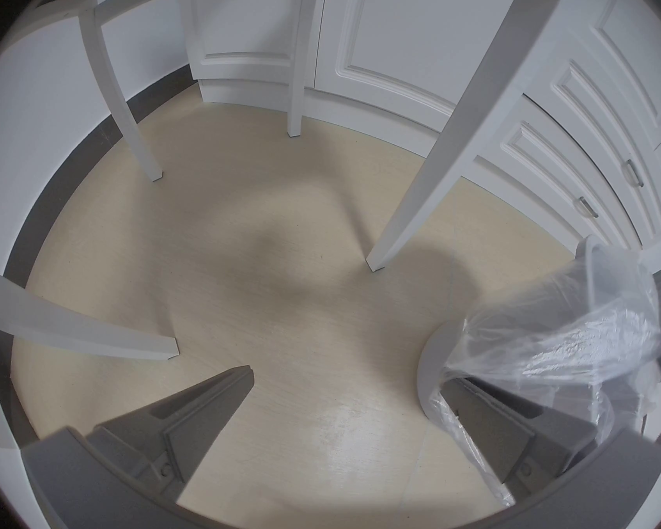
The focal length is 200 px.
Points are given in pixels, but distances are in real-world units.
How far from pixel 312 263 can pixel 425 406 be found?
263 millimetres

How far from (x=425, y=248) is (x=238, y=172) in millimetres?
389

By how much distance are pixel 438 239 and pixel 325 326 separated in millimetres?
268

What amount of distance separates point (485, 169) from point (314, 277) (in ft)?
1.657

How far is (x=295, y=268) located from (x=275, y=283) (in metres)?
0.036

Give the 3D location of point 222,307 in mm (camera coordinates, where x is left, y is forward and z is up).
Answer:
(153, 265, -59)

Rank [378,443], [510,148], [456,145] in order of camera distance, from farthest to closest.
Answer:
[510,148], [378,443], [456,145]

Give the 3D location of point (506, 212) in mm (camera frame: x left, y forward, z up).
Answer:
(-485, 434, 152)

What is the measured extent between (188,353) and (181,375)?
0.108 ft

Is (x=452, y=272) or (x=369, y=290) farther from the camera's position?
(x=452, y=272)

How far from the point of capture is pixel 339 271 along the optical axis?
0.306 m

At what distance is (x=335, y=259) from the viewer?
1.030 ft

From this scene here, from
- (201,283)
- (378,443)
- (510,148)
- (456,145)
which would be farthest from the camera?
(510,148)

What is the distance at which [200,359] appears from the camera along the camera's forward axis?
0.232 metres

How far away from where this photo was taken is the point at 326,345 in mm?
260

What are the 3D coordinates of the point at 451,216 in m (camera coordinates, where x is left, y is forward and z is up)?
(-0.260, 0.389, 0.107)

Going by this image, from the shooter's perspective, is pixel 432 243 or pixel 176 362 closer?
pixel 176 362

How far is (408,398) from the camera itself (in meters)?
0.238

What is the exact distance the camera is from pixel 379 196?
38.1 centimetres

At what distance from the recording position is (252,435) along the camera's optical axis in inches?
7.90

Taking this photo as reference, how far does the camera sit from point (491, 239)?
0.380 m

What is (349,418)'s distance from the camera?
22.3 cm

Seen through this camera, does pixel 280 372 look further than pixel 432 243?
No
